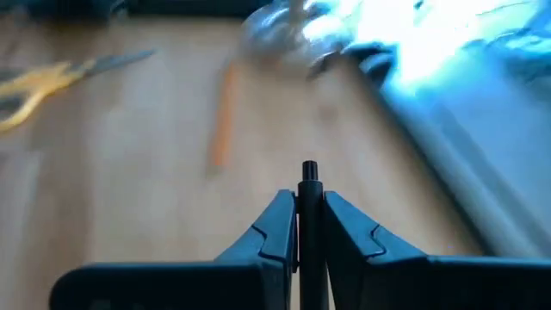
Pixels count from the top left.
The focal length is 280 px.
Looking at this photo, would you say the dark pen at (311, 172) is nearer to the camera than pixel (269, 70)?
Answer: yes
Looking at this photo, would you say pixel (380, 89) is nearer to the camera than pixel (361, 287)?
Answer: no
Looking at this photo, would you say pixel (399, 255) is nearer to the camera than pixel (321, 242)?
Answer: yes
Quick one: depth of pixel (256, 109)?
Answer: approx. 32.7 cm
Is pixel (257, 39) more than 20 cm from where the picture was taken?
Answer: yes
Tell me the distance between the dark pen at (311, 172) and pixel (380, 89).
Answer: approx. 33.1 cm
